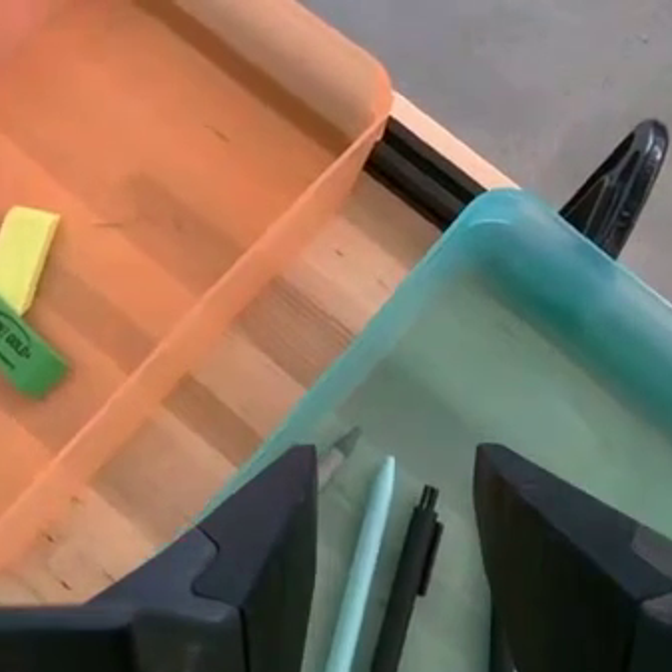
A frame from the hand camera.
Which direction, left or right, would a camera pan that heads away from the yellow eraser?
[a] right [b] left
a
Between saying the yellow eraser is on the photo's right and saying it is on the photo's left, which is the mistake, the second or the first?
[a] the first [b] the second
a
